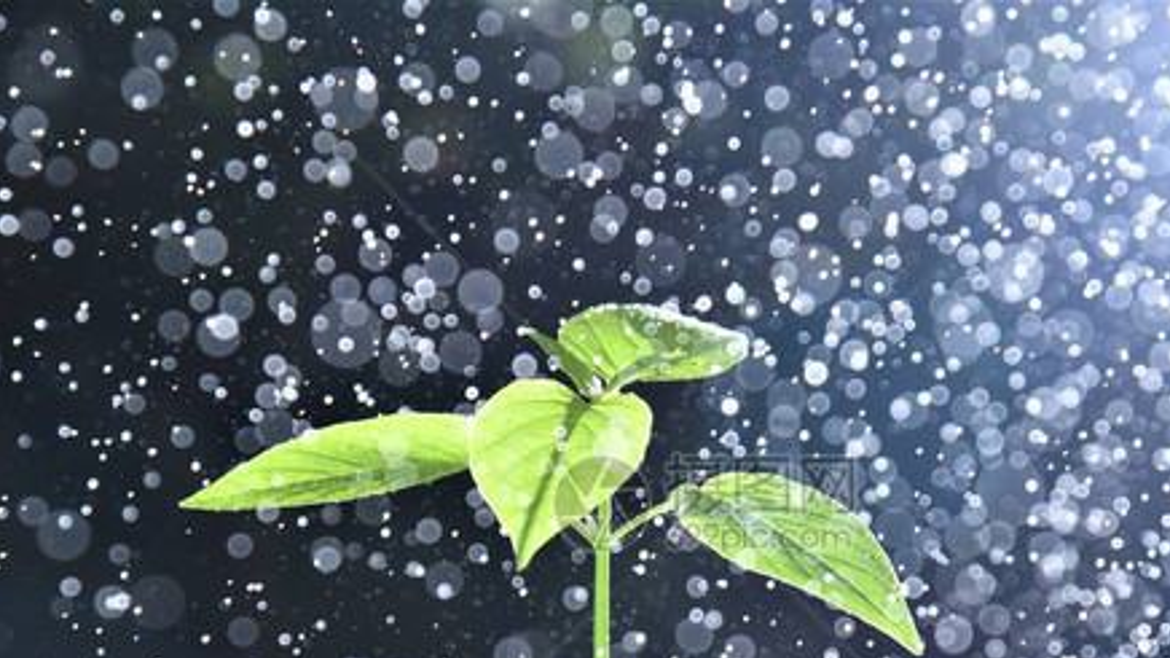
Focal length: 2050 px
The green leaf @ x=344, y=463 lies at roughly 278 millimeters from the camera.
